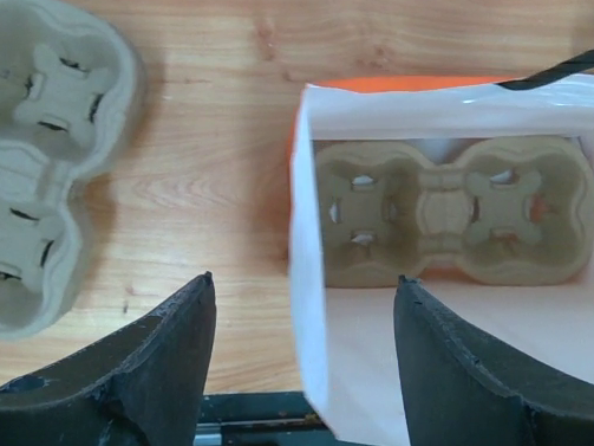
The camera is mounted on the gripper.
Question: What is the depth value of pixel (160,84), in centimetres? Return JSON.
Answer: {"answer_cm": 39.3}

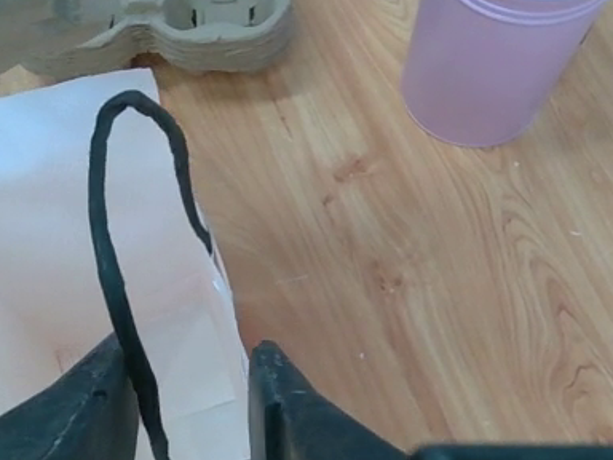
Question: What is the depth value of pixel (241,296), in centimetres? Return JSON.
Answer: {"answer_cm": 48.0}

